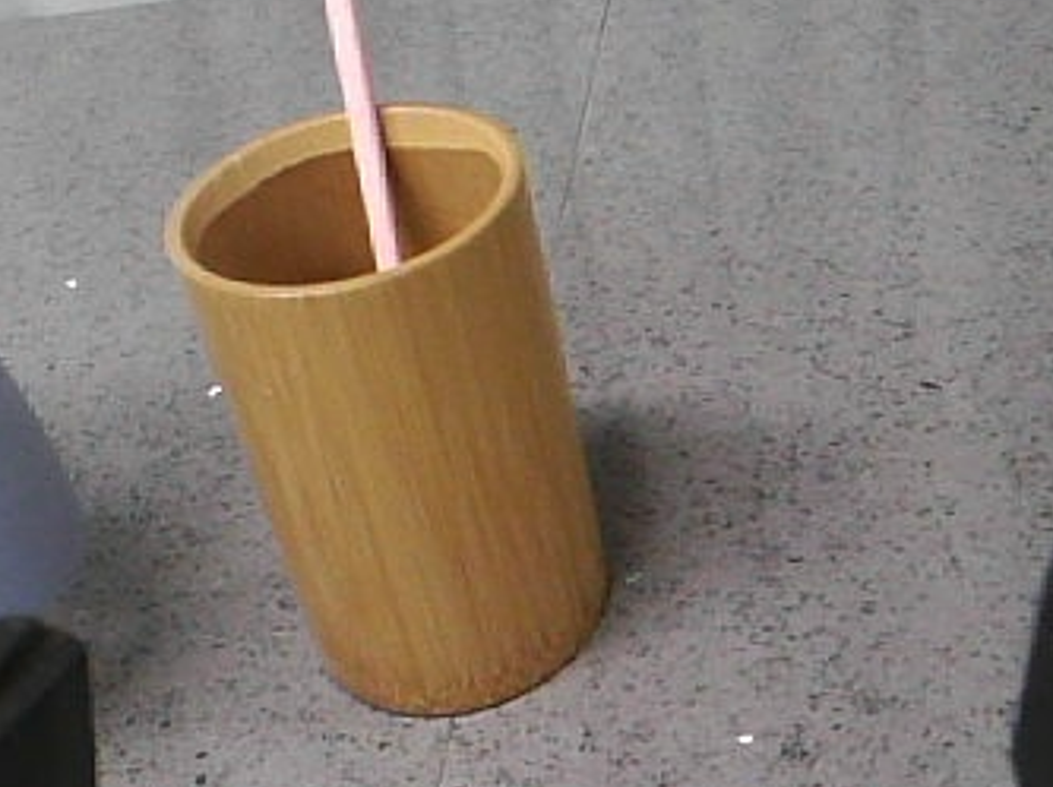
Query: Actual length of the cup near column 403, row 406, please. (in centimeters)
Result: 15.0
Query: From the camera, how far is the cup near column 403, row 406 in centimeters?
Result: 33.1
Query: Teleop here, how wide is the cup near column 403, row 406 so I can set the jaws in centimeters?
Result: 7.6
